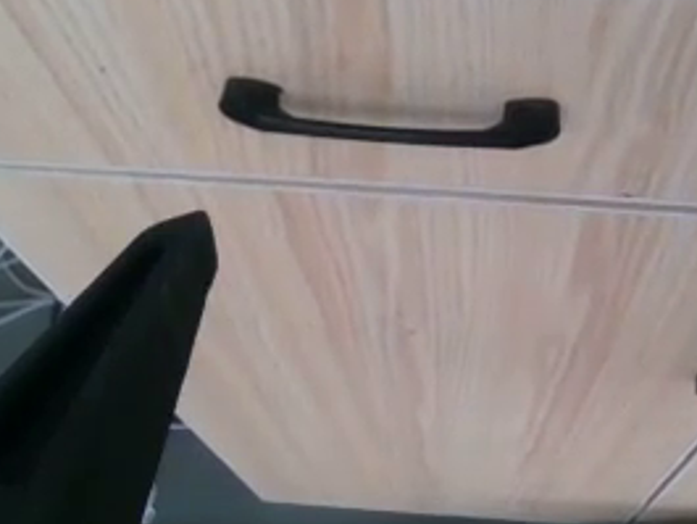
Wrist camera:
true distance pixel [243, 259] to pixel [516, 196] (cm) ... 16
which farther pixel [243, 259] vs pixel [516, 196] ... pixel [243, 259]
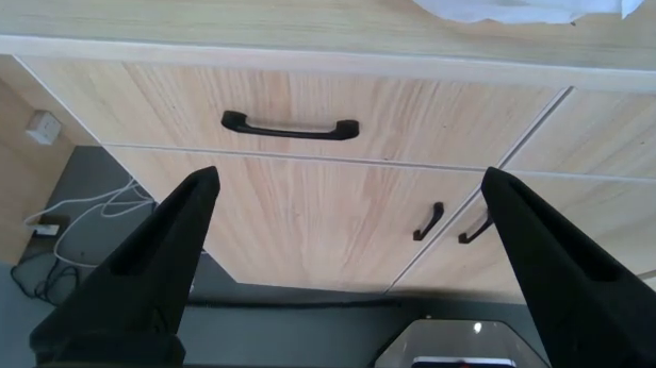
true distance pixel [396, 331] to pixel [243, 290] (cm) ... 46
which farther pixel [579, 104] vs pixel [448, 141] ... pixel [448, 141]
